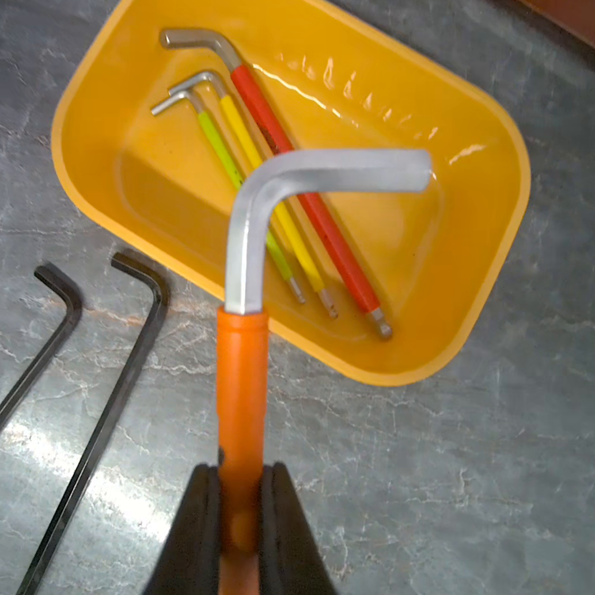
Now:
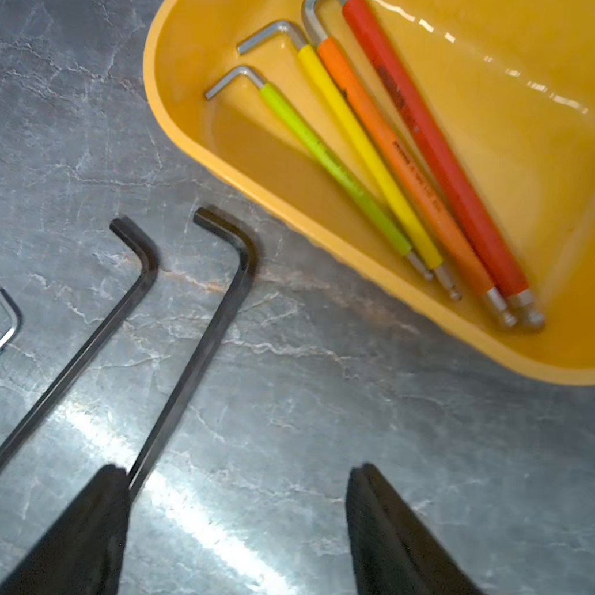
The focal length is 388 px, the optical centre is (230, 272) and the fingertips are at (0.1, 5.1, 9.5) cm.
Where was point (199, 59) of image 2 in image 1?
[108, 123]
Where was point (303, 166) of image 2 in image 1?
[204, 213]
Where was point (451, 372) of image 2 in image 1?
[330, 375]
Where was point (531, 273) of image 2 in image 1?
[383, 293]
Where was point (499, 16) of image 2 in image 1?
[348, 89]
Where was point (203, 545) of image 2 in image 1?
[136, 543]
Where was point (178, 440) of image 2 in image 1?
[109, 457]
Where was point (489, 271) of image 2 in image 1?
[352, 293]
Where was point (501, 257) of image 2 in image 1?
[358, 281]
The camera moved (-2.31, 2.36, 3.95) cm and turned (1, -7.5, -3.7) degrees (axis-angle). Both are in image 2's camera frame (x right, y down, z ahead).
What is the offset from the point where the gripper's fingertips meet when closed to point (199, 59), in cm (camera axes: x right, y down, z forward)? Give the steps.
Same point in image 1: (108, 123)
Lens distortion: small
Without the rotation = (108, 123) rotated by (-1, 7.5, 3.7) degrees = (172, 129)
Disparity in y = 129 - 59 = 70 px
Pixels from centre = 129 - 272 = -143 px
Depth = (focal length * move down - pixels from centre * move ahead) / disparity = (388 * 2.36 - (-143) * 3.95) / 70 = (915.68 - (-564.85)) / 70 = 1480.53 / 70 = 21.2 cm
Right of the camera ≈ -1.7 cm
Down from the camera ≈ -10.9 cm
Offset = (right, down, depth) - fingertips = (-1.7, -10.9, 21.2) - (0.1, 5.1, 9.5) = (-1.8, -16.0, 11.7) cm
Between the fingers? no
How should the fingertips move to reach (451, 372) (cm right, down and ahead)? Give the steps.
Same point in image 1: (330, 375)
Lens distortion: small
Without the rotation = (330, 375) rotated by (-1, 7.5, 3.7) degrees = (379, 395)
Disparity in x = 379 - 451 = -72 px
Pixels from centre = 379 - 230 = 149 px
Depth = (focal length * move right - pixels from centre * move ahead) / disparity = (388 * (-2.31) - 149 * 3.95) / (-72) = (-896.28 - 588.55) / (-72) = -1484.83 / (-72) = 20.6 cm
Right of the camera ≈ 11.7 cm
Down from the camera ≈ 5.0 cm
Offset = (right, down, depth) - fingertips = (11.7, 5.0, 20.6) - (0.1, 5.1, 9.5) = (11.6, -0.1, 11.1) cm
Between the fingers? no
